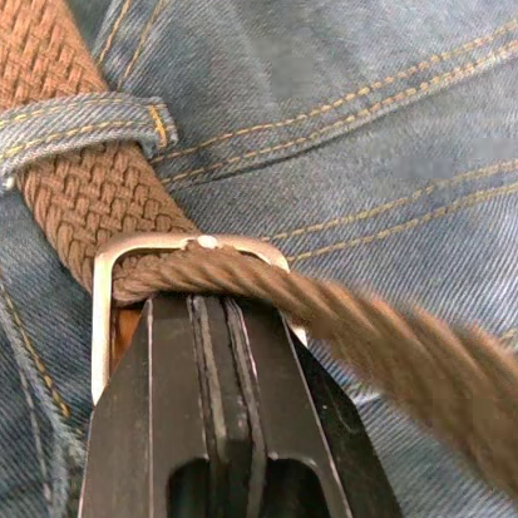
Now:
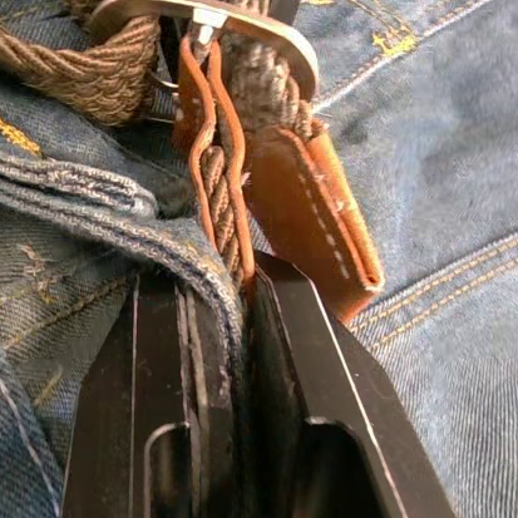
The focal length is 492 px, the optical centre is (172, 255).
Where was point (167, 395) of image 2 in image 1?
on the gripper
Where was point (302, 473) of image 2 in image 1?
on the gripper
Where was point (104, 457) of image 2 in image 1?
on the gripper
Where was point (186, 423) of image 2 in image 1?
on the gripper
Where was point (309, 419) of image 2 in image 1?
on the gripper
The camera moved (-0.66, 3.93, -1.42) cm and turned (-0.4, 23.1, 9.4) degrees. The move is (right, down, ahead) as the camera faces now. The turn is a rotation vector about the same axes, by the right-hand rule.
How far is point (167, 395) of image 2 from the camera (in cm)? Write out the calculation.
Match in image 1: it moves with the camera, so can't triangulate
Depth ≈ 5.9 cm
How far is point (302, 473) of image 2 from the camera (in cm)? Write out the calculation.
Match in image 1: it moves with the camera, so can't triangulate
Depth ≈ 5.9 cm
